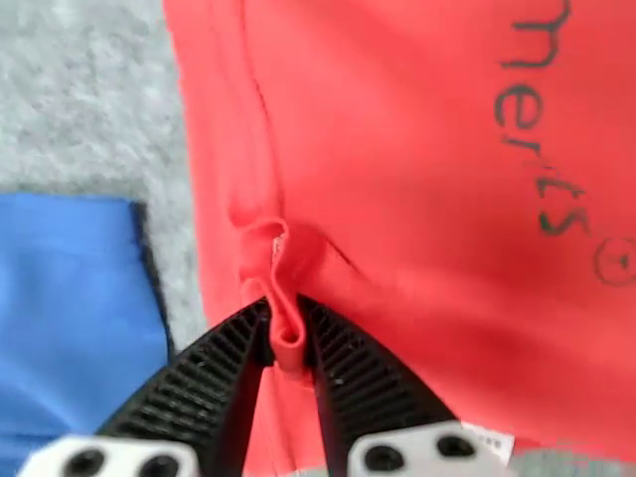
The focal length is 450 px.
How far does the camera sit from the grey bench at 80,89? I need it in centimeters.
Maybe 12.3 centimeters.
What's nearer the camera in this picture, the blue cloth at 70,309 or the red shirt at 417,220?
Going with the red shirt.
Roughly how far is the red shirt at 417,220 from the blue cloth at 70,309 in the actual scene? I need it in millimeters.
roughly 110 millimeters
